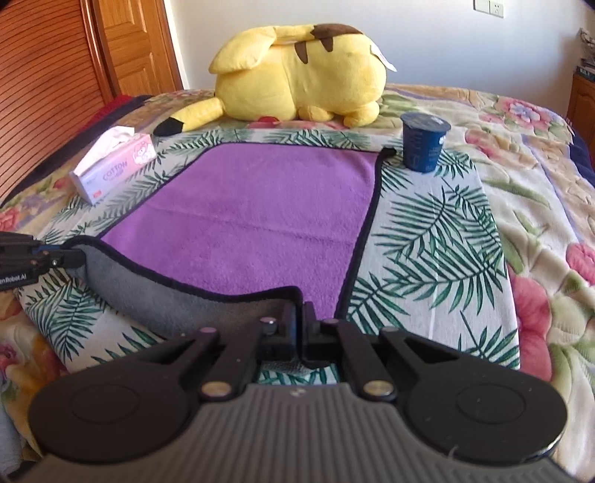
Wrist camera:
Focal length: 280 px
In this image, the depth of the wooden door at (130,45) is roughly 107.0 cm.
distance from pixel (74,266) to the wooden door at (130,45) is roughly 167.6 cm
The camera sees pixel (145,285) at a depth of 19.0 cm.
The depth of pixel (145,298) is 18.5 cm.
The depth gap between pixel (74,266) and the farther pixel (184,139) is 29.4 cm.
